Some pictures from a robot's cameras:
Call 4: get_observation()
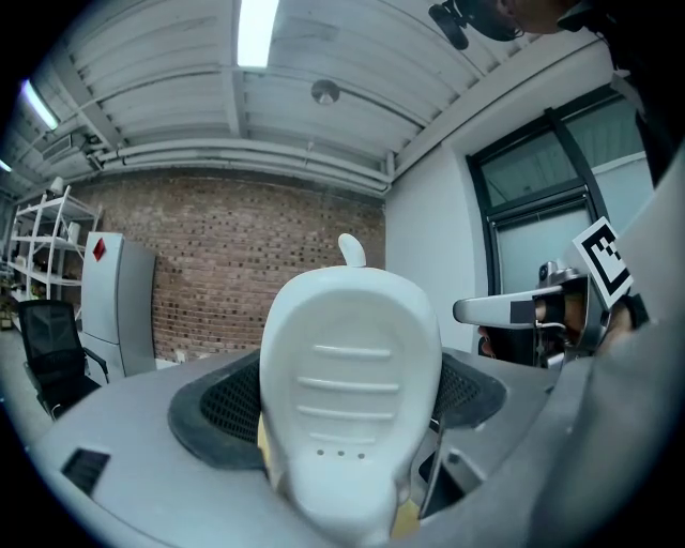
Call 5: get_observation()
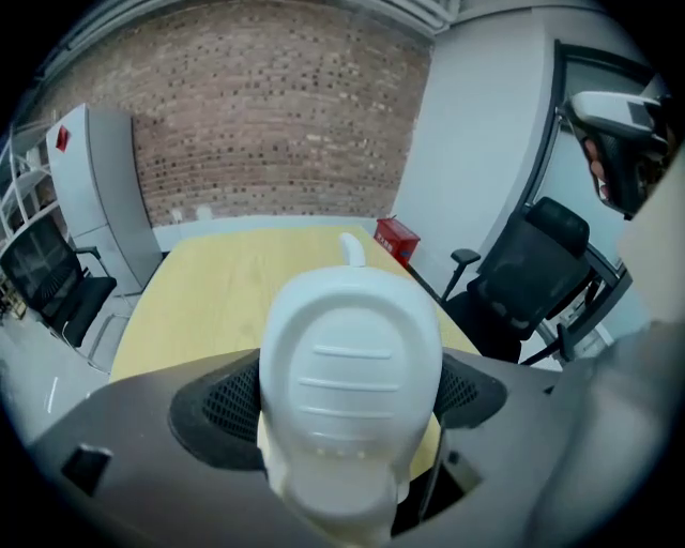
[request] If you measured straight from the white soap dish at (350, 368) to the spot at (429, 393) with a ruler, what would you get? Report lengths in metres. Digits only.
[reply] 0.04
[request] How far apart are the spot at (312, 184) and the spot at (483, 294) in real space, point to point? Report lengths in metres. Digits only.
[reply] 1.55
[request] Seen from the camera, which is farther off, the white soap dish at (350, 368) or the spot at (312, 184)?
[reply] spot at (312, 184)
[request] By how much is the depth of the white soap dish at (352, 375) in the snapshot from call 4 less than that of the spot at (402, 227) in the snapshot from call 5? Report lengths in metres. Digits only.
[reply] 1.15
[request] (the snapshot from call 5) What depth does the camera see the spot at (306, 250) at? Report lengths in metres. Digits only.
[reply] 0.40
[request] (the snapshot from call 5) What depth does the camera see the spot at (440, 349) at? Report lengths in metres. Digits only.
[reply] 0.06
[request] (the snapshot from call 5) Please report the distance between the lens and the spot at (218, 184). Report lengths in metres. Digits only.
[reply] 1.05
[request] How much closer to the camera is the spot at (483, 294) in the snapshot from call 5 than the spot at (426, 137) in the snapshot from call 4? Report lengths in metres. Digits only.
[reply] 0.50
